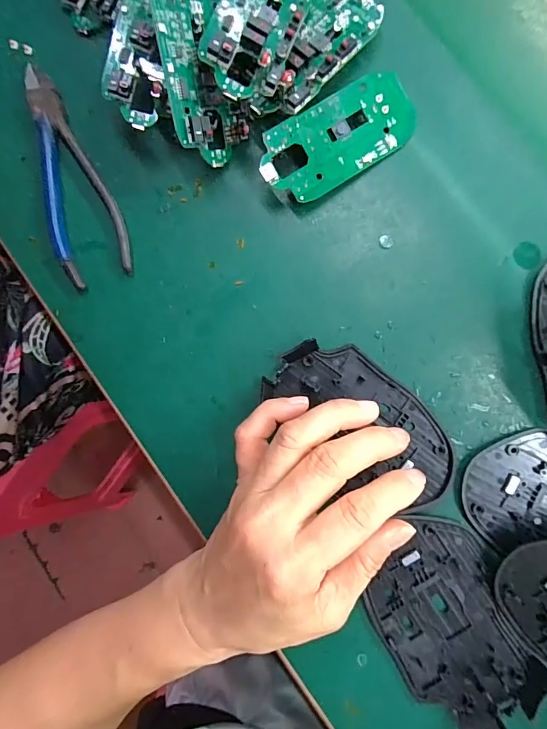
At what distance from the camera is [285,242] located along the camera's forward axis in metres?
0.251

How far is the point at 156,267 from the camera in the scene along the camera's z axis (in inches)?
10.19

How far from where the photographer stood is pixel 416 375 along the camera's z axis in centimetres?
24.0

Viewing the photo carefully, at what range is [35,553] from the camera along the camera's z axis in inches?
41.23

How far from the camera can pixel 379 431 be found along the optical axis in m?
0.197

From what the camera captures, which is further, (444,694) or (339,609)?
(444,694)

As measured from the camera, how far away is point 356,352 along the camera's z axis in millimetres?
243

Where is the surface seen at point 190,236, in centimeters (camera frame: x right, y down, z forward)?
(-5.2, -8.1, 25.6)

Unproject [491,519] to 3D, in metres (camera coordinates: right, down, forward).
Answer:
(0.122, 0.087, 0.229)

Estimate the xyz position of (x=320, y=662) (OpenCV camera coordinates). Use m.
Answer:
(0.027, 0.173, 0.236)

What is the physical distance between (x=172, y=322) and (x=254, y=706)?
11.82 inches

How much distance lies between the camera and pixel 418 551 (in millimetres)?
230

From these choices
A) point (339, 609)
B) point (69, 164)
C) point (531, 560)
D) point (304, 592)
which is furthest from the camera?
point (69, 164)

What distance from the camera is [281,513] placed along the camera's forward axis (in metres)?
0.179

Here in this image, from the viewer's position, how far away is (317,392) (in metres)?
0.240

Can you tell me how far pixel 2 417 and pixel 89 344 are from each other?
211mm

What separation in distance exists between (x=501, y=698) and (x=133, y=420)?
25.9cm

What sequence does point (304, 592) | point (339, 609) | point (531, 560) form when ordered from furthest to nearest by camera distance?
point (531, 560)
point (339, 609)
point (304, 592)

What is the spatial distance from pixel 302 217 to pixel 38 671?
0.306 metres

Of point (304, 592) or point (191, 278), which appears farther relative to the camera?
point (191, 278)

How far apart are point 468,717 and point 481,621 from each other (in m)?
0.050

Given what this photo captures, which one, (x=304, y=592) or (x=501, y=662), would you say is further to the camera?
(x=501, y=662)
